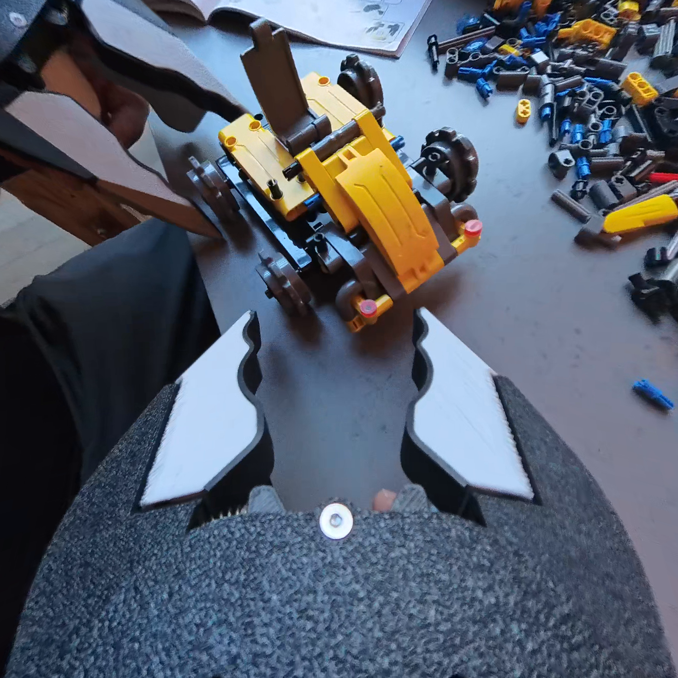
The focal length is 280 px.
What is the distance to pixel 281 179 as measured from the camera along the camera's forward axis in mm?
146

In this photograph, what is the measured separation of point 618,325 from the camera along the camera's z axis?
0.146 meters

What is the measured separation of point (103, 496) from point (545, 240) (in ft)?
0.709

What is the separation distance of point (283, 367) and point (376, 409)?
0.183 ft

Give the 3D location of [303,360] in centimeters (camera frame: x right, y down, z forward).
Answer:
(-2.0, 1.2, 16.1)

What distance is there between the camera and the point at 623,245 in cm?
15.7

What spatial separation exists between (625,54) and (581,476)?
278 mm

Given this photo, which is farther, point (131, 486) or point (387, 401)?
point (387, 401)

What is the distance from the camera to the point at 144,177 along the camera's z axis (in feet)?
0.506

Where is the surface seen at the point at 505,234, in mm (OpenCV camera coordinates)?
(98, -61, 167)

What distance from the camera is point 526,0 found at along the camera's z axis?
0.208 m

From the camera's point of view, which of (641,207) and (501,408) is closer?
(501,408)

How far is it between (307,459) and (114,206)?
107.7 cm

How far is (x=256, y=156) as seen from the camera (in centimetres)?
15.2

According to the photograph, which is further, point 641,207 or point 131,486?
point 641,207

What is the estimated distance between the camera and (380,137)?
0.130 meters

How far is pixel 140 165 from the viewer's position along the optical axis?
15.3cm
